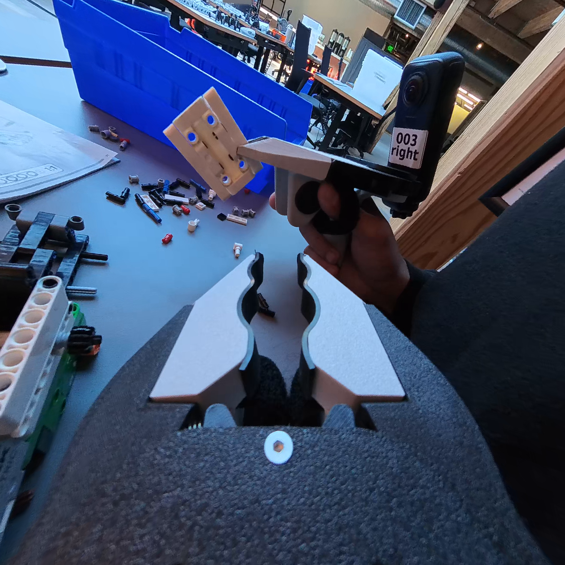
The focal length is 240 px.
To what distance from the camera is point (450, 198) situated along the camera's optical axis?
59.2 centimetres

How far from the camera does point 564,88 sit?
1.428 feet

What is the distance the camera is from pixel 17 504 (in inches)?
3.78

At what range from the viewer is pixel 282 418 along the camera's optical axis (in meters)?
0.158

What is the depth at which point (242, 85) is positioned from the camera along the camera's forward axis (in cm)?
42.0

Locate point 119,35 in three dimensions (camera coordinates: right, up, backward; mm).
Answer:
(-174, 263, -253)

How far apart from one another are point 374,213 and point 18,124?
0.361 m

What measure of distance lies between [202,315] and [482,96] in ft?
23.927

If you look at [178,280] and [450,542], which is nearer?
[450,542]

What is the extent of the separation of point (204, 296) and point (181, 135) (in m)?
0.110

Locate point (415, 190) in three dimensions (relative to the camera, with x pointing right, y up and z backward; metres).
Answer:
(0.116, 0.080, -0.207)

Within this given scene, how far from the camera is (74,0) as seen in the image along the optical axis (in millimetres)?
242

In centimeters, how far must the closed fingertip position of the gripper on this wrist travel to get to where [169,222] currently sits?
14.9

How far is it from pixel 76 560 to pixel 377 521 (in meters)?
0.048

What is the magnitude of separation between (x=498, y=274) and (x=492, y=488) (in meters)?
0.149

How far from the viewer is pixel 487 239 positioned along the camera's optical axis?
0.581 feet

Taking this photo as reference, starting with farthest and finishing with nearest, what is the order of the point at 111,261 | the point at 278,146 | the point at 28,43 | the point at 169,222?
1. the point at 28,43
2. the point at 169,222
3. the point at 111,261
4. the point at 278,146

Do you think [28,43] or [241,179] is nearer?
[241,179]

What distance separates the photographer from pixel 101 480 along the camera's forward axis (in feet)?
0.158

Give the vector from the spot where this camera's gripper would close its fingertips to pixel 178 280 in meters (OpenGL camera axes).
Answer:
(-0.087, -0.013, -0.047)

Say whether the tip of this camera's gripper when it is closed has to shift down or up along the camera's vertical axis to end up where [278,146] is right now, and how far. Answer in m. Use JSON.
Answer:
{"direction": "up", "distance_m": 0.078}

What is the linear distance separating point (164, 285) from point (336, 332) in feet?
0.515

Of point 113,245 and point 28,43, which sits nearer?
point 113,245

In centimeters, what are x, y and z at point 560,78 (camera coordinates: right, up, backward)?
(50.5, 37.1, -43.0)

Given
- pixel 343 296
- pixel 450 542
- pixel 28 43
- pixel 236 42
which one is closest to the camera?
pixel 450 542

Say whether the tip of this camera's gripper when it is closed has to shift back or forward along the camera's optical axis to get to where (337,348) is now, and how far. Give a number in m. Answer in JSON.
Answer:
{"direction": "back", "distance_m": 0.076}

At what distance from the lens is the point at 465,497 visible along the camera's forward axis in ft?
0.150
